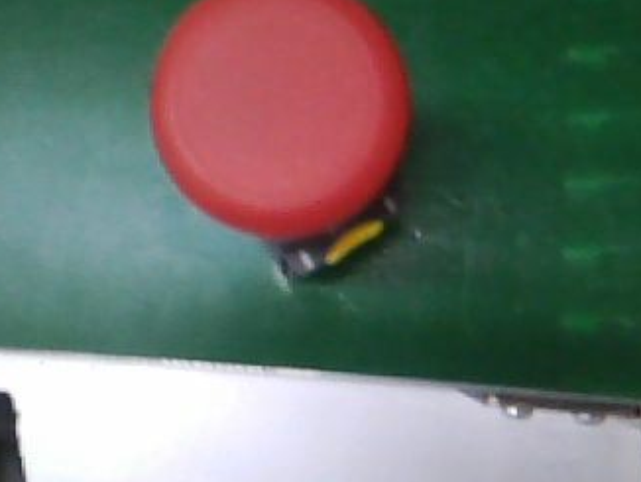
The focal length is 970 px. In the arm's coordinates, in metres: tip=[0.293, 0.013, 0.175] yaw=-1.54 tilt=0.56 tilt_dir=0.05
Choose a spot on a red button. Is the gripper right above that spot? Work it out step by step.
Red button: at (282, 87)
Going straight down, the gripper lands at: (361, 415)
Error right in the picture ~ -0.009 m
Error up in the picture ~ 0.048 m
Picture right, in the arm's axes = (cos(yaw), sin(yaw)) = (cos(-1.54), sin(-1.54)) = (0.031, -1.000)
Picture up, in the arm's axes = (-sin(yaw), cos(yaw)) = (1.000, 0.031)
Move = error right * picture right + error up * picture up = -0.009 * (0.031, -1.000) + 0.048 * (1.000, 0.031) = (0.048, 0.010) m
New position = tip + move = (0.293, 0.013) + (0.048, 0.010) = (0.341, 0.023) m
Distance to move = sqrt(0.048**2 + 0.010**2) = 0.049 m
Lined up (within 0.02 m)? 0.049 >= 0.02, so no
